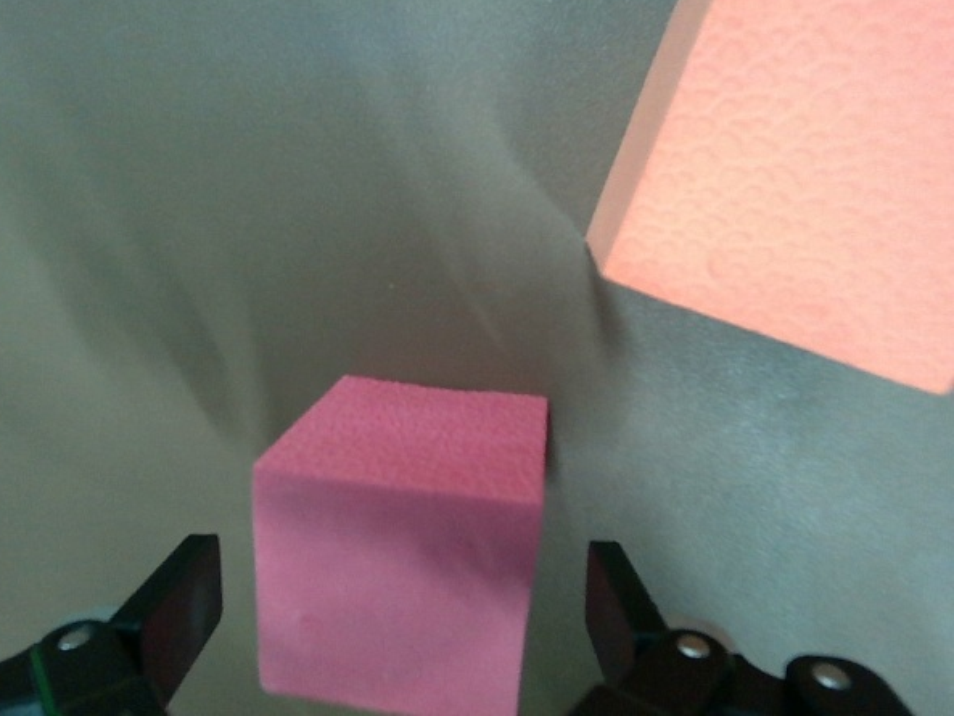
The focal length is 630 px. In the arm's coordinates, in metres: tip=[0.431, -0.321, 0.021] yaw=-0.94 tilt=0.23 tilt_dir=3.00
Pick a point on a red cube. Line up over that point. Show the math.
Red cube: at (401, 563)
Spot straight below the gripper: (405, 572)
Error right in the picture ≈ 0.007 m
Error up in the picture ≈ 0.023 m
Picture right, in the arm's axes = (cos(yaw), sin(yaw)) = (cos(-0.94), sin(-0.94)) = (0.590, -0.808)
Picture up, in the arm's axes = (-sin(yaw), cos(yaw)) = (0.808, 0.590)
Move = error right × picture right + error up × picture up = 0.007 × (0.590, -0.808) + 0.023 × (0.808, 0.590) = (0.023, 0.008) m
Target = tip + move = (0.431, -0.321) + (0.023, 0.008) = (0.454, -0.313) m
Distance to move = √(0.023² + 0.008²) = 0.024 m
Already lined up (within 0.02 m)? 0.024 ≥ 0.02, so no
